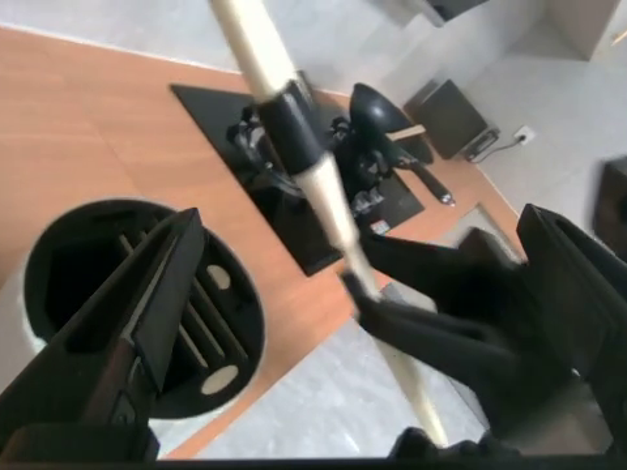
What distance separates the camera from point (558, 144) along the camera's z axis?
1.592 metres

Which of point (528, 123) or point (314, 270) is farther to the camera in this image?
point (528, 123)

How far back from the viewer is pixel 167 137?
654mm

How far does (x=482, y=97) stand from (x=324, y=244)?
1.270 metres

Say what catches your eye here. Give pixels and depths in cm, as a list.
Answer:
- holder [73,265]: 21.7 cm
- black hob [294,201]: 79.3 cm

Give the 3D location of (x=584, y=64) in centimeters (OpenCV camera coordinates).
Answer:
(100.8, -63.4, 151.5)

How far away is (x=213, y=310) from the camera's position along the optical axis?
0.854ft

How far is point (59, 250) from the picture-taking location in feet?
0.699

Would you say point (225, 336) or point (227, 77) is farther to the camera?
point (227, 77)

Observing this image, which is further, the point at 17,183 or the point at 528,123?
the point at 528,123

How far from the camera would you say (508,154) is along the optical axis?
1663mm

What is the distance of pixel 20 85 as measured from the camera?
0.511 metres

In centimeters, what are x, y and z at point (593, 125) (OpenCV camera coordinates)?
(105.5, -41.1, 153.1)

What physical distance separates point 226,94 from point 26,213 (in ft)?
1.698

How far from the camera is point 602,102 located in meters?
1.504

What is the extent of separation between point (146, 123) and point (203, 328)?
1.597ft

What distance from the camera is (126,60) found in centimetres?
70.0

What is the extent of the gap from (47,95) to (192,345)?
458mm
